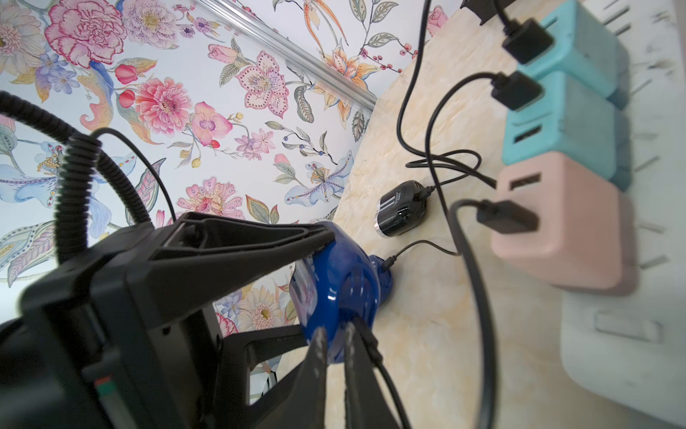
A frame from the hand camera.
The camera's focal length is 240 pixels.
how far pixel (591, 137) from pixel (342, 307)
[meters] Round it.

Best guess: 0.12 meters.

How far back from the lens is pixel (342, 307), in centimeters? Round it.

That's 11 centimeters.

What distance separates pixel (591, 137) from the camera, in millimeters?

Roughly 100 millimeters.

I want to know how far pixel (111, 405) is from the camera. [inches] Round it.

Pixel (111, 405) sits about 3 inches away.

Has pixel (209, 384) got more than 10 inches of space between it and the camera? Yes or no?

no

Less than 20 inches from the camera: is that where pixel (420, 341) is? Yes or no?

yes

